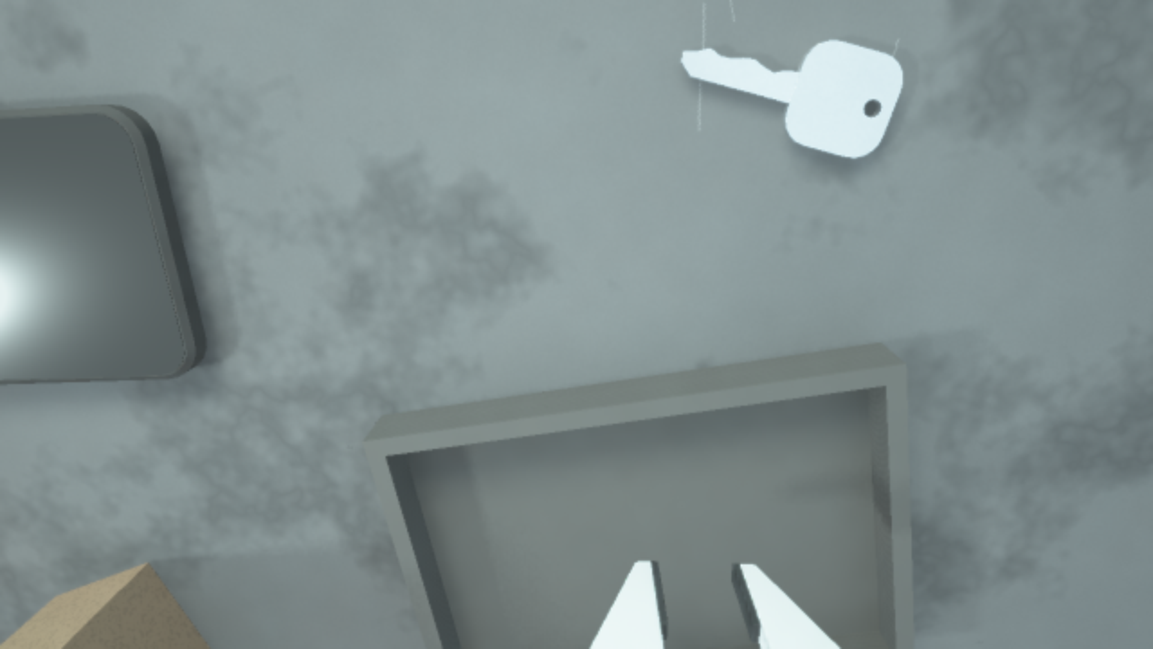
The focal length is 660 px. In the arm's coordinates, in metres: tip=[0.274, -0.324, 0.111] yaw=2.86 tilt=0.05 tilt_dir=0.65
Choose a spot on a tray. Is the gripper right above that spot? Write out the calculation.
Tray: pixel (660, 496)
Going straight down, the gripper lands at: (682, 507)
Offset right in the image: about -0.006 m
Offset up in the image: about 0.003 m
Image right, in the arm's axes = (cos(yaw), sin(yaw)) = (cos(2.86), sin(2.86)) = (-0.961, 0.278)
Image up, in the arm's axes = (-sin(yaw), cos(yaw)) = (-0.278, -0.961)
Move = offset right * image right + offset up * image up = -0.006 * (-0.961, 0.278) + 0.003 * (-0.278, -0.961) = (0.005, -0.005) m
Target = tip + move = (0.274, -0.324) + (0.005, -0.005) = (0.279, -0.329) m
Distance to move = sqrt(0.005^2 + (-0.005)^2) = 0.007 m
Lined up (within 0.02 m)? 0.007 < 0.02, so yes
